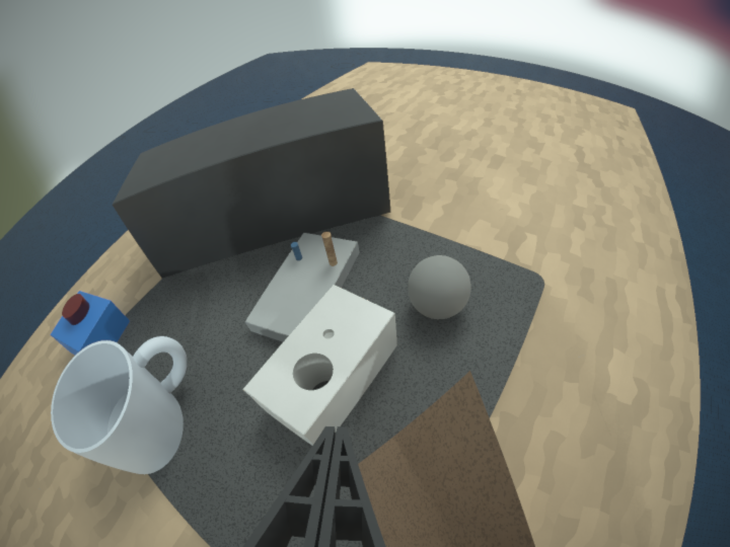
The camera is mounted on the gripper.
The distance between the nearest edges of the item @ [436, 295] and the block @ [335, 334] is 0.8 inches.
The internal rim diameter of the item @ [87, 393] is 2.8 inches.
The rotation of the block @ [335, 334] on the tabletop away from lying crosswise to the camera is 56 degrees.
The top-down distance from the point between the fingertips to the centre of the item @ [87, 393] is 6.2 inches.
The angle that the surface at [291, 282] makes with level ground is 0 degrees.
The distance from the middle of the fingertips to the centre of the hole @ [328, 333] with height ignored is 2.8 inches.
